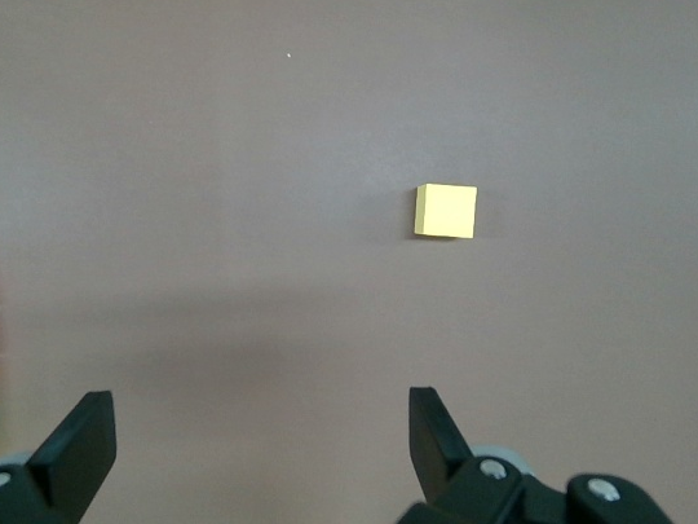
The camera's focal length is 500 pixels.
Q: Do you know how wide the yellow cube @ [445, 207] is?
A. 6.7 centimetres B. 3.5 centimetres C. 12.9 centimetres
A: A
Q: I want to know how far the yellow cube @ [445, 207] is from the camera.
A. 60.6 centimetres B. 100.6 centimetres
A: A
